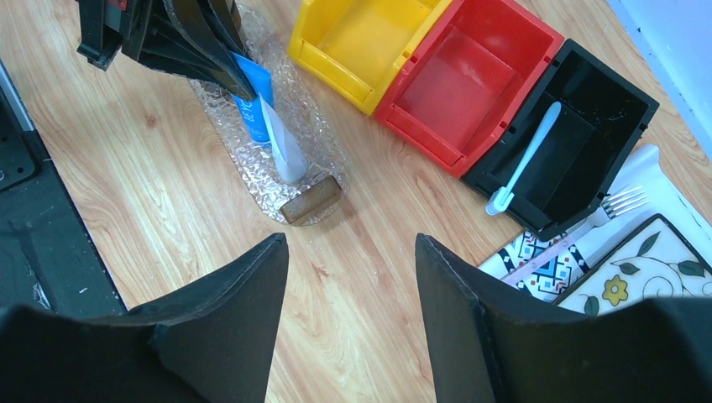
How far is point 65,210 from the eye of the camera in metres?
0.396

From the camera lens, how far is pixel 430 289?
118mm

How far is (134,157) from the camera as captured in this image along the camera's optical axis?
0.410 meters

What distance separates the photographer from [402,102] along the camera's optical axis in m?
0.436

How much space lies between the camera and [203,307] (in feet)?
0.245

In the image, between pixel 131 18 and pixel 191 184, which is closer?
pixel 131 18

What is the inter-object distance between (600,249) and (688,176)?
0.159m

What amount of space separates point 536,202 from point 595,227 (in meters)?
0.078

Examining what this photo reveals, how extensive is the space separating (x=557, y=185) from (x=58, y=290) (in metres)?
0.581

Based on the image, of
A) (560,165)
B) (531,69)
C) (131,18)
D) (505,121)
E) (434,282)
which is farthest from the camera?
(560,165)

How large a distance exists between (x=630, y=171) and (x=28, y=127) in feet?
2.339

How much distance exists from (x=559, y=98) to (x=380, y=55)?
0.227 metres

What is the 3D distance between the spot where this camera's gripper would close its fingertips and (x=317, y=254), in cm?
26.8

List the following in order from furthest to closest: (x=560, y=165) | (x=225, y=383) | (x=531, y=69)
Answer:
1. (x=560, y=165)
2. (x=531, y=69)
3. (x=225, y=383)

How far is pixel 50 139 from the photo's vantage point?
406 millimetres

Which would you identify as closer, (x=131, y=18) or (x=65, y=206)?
(x=131, y=18)

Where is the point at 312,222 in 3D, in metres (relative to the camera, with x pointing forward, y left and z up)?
(0.413, 0.045, -0.027)

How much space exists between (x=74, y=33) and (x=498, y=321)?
1.803ft

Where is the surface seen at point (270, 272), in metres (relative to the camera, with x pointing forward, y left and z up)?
(0.118, 0.027, -0.024)

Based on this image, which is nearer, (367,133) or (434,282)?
(434,282)

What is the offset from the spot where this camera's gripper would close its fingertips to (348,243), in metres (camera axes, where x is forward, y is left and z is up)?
(0.266, -0.002, -0.033)

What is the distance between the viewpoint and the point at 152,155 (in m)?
0.412

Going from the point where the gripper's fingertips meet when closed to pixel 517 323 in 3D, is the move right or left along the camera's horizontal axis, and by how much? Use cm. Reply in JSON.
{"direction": "right", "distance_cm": 3.2}

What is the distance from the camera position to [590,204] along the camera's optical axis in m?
0.361

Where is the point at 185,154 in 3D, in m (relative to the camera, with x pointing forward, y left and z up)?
(0.415, 0.193, 0.053)

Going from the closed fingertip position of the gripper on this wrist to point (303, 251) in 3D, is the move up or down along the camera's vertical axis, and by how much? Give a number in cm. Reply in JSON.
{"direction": "down", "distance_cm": 4.1}

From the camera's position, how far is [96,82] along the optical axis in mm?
417
